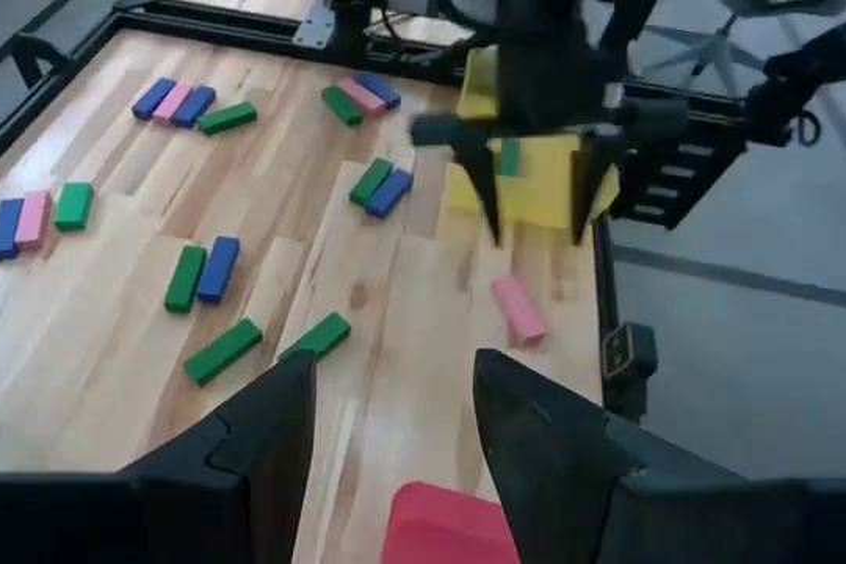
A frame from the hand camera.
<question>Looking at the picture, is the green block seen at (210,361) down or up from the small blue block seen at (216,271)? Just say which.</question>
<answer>down</answer>
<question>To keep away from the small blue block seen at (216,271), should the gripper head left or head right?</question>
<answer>right</answer>
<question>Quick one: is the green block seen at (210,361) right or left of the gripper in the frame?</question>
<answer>left</answer>
